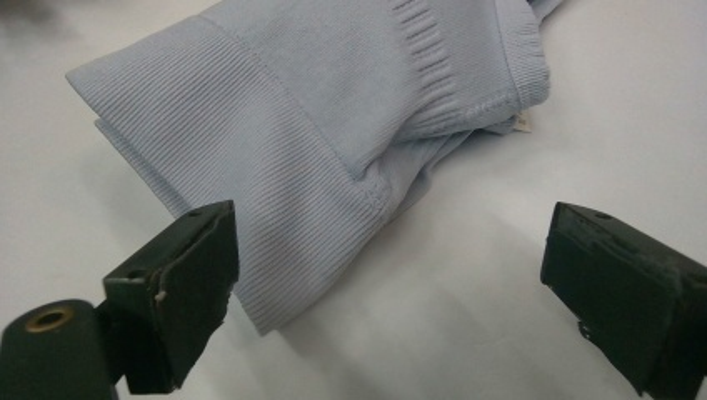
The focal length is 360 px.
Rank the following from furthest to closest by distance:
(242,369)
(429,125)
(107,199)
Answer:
1. (107,199)
2. (429,125)
3. (242,369)

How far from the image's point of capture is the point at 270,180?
0.412 ft

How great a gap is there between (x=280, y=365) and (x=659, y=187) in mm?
163

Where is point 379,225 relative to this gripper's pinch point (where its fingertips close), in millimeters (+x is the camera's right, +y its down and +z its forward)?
(1, 3, 19)

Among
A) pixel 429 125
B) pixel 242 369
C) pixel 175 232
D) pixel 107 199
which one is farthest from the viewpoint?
pixel 107 199

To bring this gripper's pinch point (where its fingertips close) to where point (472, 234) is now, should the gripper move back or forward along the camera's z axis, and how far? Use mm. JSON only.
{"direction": "forward", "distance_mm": 31}

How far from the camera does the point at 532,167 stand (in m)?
0.16

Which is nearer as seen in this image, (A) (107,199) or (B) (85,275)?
(B) (85,275)

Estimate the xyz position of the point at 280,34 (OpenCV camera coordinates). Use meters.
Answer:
(-0.027, -0.063, 0.137)

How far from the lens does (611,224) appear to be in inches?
3.02

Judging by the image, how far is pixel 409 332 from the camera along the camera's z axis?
12.3 cm

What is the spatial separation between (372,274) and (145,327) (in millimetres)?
88

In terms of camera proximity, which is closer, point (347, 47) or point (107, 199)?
point (347, 47)

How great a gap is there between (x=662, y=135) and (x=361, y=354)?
0.541 feet

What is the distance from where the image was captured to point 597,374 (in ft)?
0.36

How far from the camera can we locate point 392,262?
0.14 m

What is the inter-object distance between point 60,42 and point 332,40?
26.4 cm

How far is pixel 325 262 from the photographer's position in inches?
4.99

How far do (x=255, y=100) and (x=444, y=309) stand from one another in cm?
10.1

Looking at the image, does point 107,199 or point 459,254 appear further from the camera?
point 107,199

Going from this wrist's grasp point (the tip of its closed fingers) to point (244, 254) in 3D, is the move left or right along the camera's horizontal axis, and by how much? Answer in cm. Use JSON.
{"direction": "left", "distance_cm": 4.4}

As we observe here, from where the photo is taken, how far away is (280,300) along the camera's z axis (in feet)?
0.40

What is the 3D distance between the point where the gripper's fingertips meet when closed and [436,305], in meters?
0.04

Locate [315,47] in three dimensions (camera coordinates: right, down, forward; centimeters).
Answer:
(-1.4, -5.7, 13.6)

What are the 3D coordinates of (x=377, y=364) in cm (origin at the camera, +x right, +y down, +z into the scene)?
(0.8, 5.4, 11.8)

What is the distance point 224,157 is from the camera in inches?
5.18

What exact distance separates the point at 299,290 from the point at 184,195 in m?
0.05
